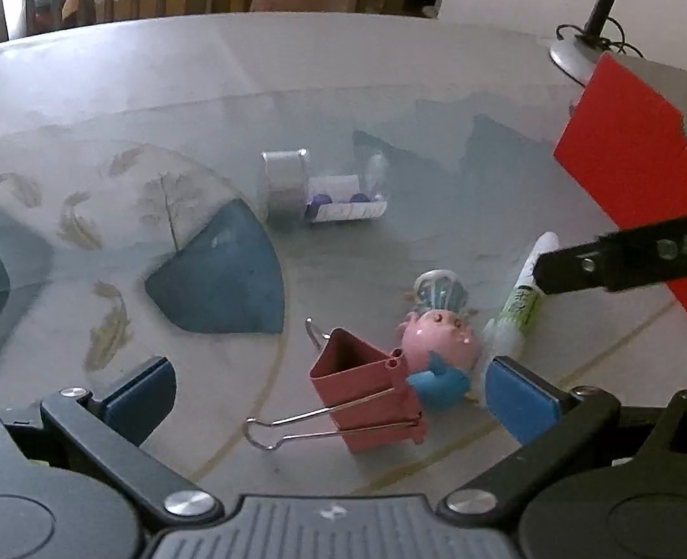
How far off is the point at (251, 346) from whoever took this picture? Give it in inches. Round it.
8
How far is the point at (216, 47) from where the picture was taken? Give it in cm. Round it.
38
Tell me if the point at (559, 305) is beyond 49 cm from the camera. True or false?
false
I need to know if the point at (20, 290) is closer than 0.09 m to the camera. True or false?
false
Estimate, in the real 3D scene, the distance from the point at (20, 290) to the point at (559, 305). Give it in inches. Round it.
11
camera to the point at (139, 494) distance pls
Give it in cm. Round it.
6
